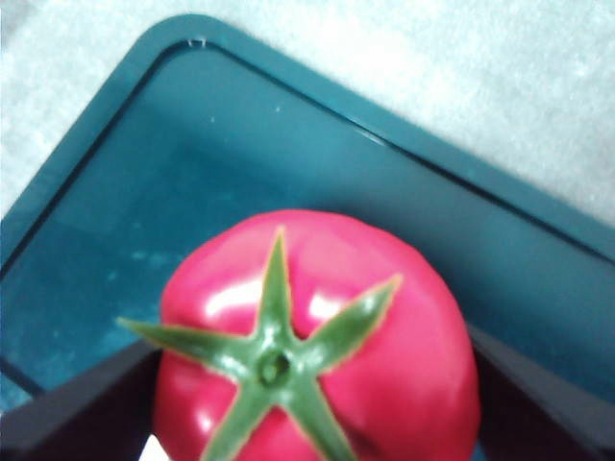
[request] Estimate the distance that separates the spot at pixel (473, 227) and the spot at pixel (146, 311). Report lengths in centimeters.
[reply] 11.8 centimeters.
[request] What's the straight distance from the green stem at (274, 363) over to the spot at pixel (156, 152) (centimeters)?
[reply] 11.5 centimeters.
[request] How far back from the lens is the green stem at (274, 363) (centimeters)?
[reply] 7.7 centimeters.
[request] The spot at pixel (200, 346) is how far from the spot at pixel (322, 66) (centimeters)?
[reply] 12.5 centimeters.
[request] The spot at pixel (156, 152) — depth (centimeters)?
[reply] 16.4 centimeters.
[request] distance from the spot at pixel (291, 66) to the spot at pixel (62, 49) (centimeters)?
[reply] 9.7 centimeters.
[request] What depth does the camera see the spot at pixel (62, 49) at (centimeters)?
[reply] 17.9 centimeters.
